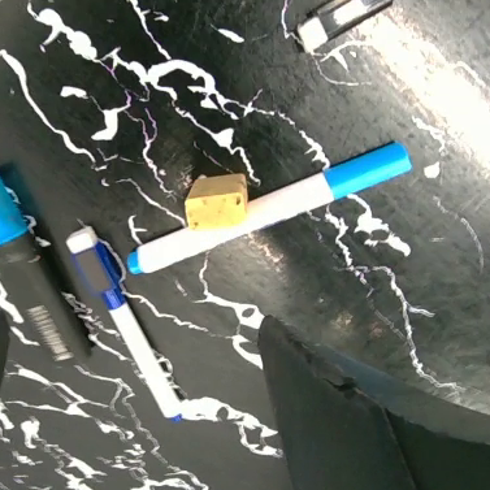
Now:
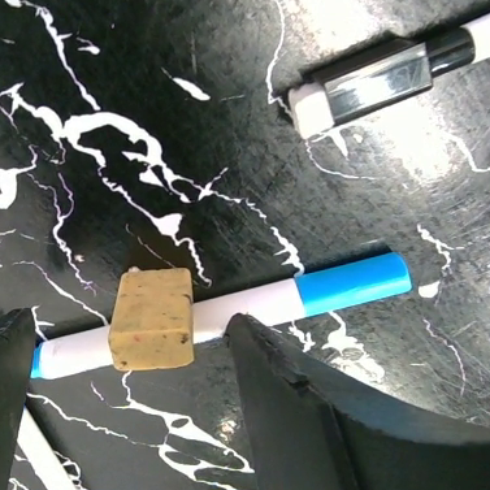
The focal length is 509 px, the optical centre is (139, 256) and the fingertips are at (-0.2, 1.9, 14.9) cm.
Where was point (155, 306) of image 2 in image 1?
[217, 188]
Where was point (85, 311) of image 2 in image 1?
[168, 216]
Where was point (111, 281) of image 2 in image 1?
[186, 188]
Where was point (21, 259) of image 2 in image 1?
[121, 178]
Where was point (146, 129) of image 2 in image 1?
[203, 68]
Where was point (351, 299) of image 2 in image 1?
[368, 182]
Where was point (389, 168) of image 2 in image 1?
[381, 73]
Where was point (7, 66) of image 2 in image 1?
[109, 38]
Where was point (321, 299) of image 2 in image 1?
[345, 185]
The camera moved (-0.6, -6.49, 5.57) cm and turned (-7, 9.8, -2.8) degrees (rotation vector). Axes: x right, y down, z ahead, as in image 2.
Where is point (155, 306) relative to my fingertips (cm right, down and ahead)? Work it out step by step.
Match in image 1: (217, 188)
Lens distortion: small
Without the rotation = (217, 188) rotated by (7, -9.8, 2.8) degrees = (135, 126)
Parallax in y = 126 − 306 = -180 px
Pixels from centre = 126 − 256 = -130 px
Depth = (focal length × move down − pixels from centre × move ahead) / parallax = (509 × (-6.49) − (-130) × 5.57) / (-180) = (-3303.41 − (-724.1)) / (-180) = -2579.31 / (-180) = 14.3 cm
Right of the camera = (x − centre x) × depth / focal length = (155 − 139) × 14.3 / 509 = 0.4 cm
Down from the camera = (y − centre y) × depth / focal length = (306 − 256) × 14.3 / 509 = 1.4 cm
Offset = (right, down, depth) − fingertips = (0.4, 1.4, 14.3) − (-0.2, 1.9, 14.9) = (0.6, -0.5, -0.6) cm
Is that point where the fingertips would close? yes
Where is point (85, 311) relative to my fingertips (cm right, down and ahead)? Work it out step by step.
Match in image 1: (168, 216)
Lens distortion: small
Without the rotation = (168, 216) rotated by (7, -9.8, 2.8) degrees = (84, 151)
Parallax in y = 151 − 311 = -160 px
Pixels from centre = 151 − 256 = -105 px
Depth = (focal length × move down − pixels from centre × move ahead) / parallax = (509 × (-6.49) − (-105) × 5.57) / (-160) = (-3303.41 − (-584.85)) / (-160) = -2718.56 / (-160) = 17.0 cm
Right of the camera = (x − centre x) × depth / focal length = (85 − 139) × 17.0 / 509 = -1.8 cm
Down from the camera = (y − centre y) × depth / focal length = (311 − 256) × 17.0 / 509 = 1.8 cm
Offset = (right, down, depth) − fingertips = (-1.8, 1.8, 17.0) − (-0.2, 1.9, 14.9) = (-1.6, -0.1, 2.1) cm
Is that point where the fingertips would close? maybe
